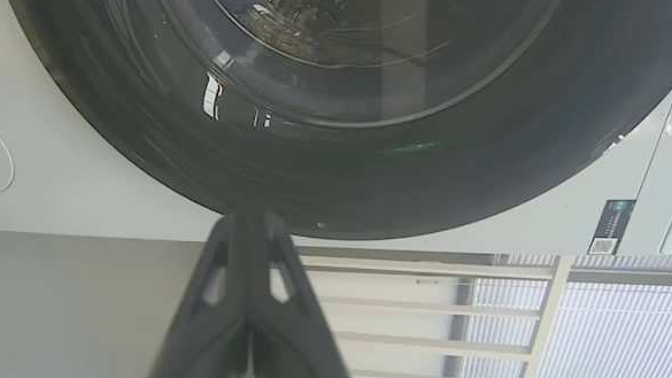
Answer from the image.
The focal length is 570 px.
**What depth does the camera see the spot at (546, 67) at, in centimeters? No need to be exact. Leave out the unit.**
40

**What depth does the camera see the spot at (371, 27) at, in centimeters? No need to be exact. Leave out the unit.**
43

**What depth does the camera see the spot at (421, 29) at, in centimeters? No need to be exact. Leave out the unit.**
42

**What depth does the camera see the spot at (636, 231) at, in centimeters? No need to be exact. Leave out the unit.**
51

